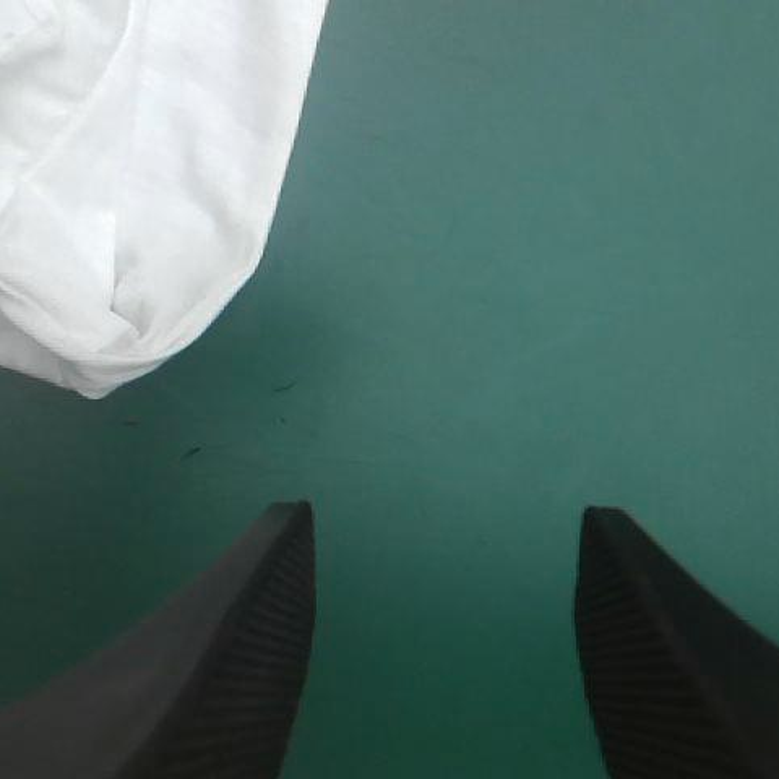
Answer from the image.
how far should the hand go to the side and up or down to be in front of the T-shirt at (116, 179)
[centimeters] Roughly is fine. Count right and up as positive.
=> (-9, 4)
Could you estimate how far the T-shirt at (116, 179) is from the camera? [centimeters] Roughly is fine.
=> 22
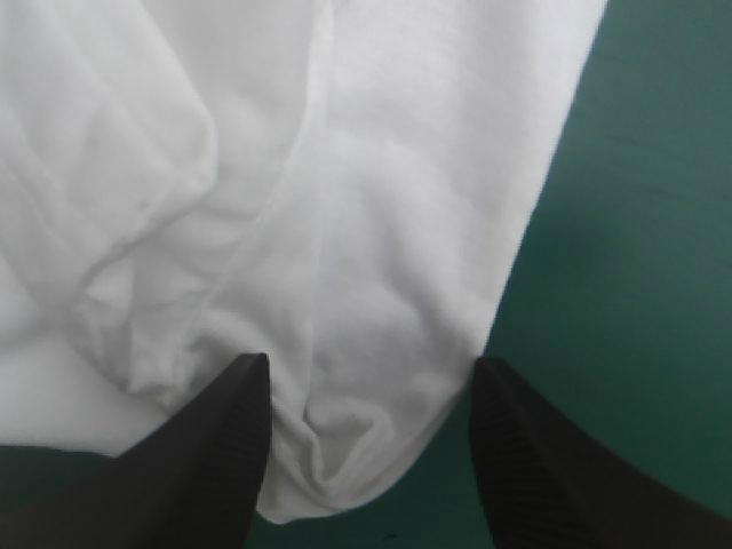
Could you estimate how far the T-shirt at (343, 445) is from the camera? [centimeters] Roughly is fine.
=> 13
